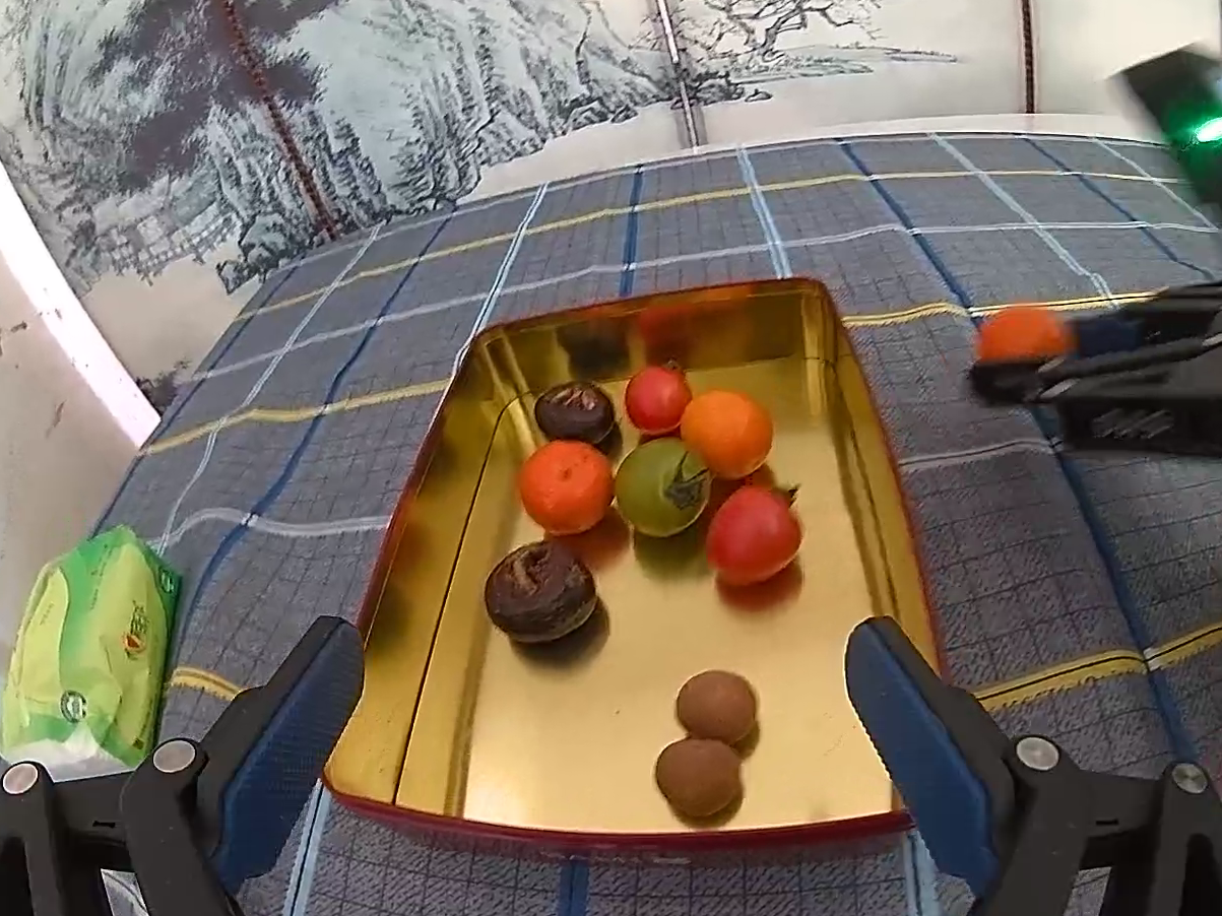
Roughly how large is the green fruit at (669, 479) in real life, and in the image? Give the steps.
Physical span ≈ 3.6 cm
Edge pixels: (626, 522), (695, 454)
Span in the image = √((695 - 626)² + (522 - 454)²) = 97 px
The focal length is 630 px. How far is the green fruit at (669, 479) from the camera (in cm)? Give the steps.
Depth = focal length · physical span / span in the image = 630 · 3.6 / 97 = 23.4 cm
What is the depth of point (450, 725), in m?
0.209
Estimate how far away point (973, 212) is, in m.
0.387
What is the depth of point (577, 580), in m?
0.220
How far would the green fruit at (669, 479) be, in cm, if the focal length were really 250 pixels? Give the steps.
Depth = focal length · physical span / span in the image = 250 · 3.6 / 97 = 9.3 cm
